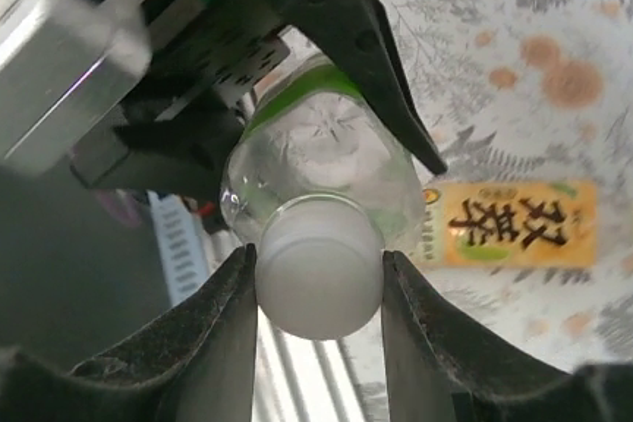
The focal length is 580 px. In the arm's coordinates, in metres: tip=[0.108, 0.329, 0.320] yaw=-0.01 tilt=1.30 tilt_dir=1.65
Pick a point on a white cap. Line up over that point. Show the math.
White cap: at (320, 270)
Going straight down, the gripper lands at: (322, 260)
Offset right in the picture ≈ 0.002 m
Offset up in the picture ≈ -0.005 m
Picture right, in the arm's axes = (cos(yaw), sin(yaw)) = (cos(-0.01), sin(-0.01)) = (1.000, -0.010)
Picture up, in the arm's axes = (-sin(yaw), cos(yaw)) = (0.010, 1.000)
Move = offset right * picture right + offset up * picture up = 0.002 * (1.000, -0.010) + (-0.005) * (0.010, 1.000) = (0.002, -0.005) m
Goal = tip + move = (0.108, 0.329) + (0.002, -0.005) = (0.110, 0.324) m
Length of the move = sqrt(0.002^2 + (-0.005)^2) = 0.005 m
Lined up to begin with (within 0.02 m)? 0.005 < 0.02, so yes
